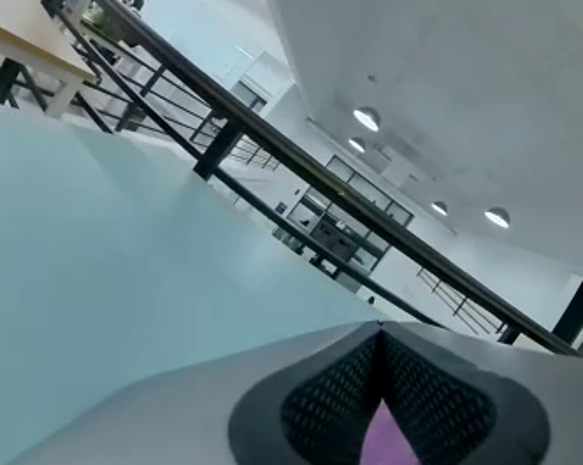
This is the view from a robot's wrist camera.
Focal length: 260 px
Query: What distance is the point at (418, 6) from the camera at?
Result: Roughly 2.09 meters from the viewpoint.
Query: I wonder if the point at (376, 58) is further away from the camera than the point at (259, 95).
Result: No.
Query: what is distance of the point at (487, 137) to the camera
Result: Depth: 3.04 meters.
Query: What's the range from the camera to the point at (478, 290)?
Result: It's about 0.86 meters away.
Query: Work out whether the point at (466, 199) or the point at (411, 46) is the more distant one.
Result: The point at (466, 199) sits farther back.
